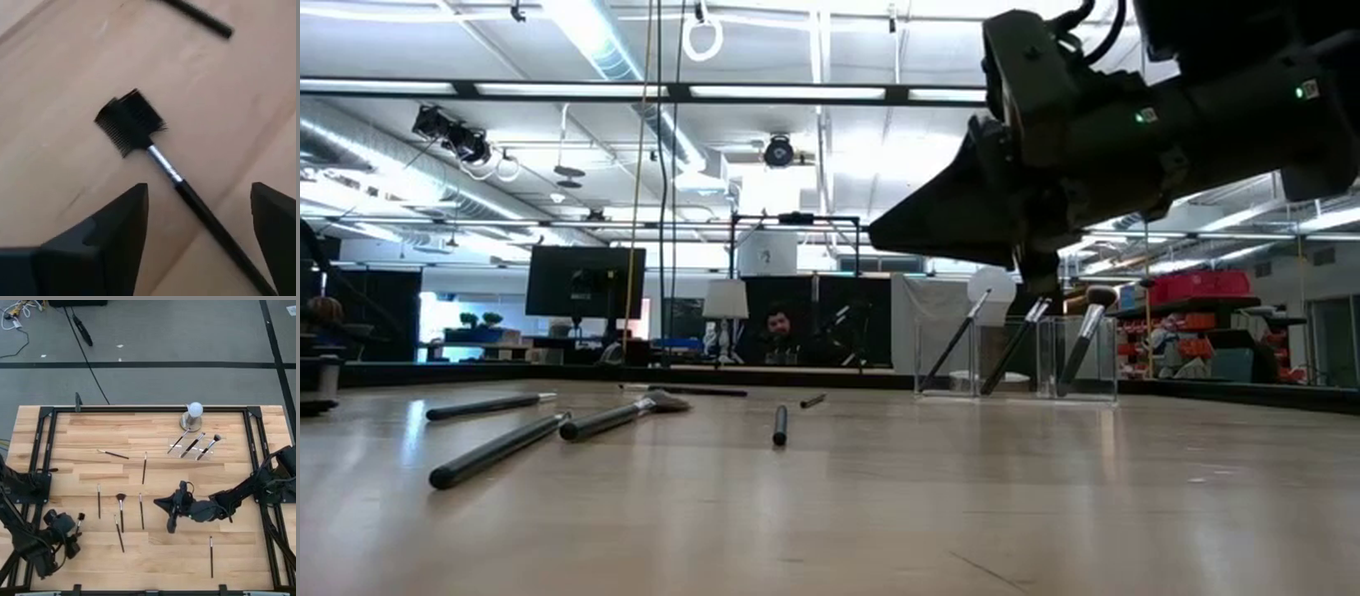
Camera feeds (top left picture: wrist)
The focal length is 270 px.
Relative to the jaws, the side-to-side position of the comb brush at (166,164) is 0.6 in left.
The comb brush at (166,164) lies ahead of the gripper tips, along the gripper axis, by 0.7 in.
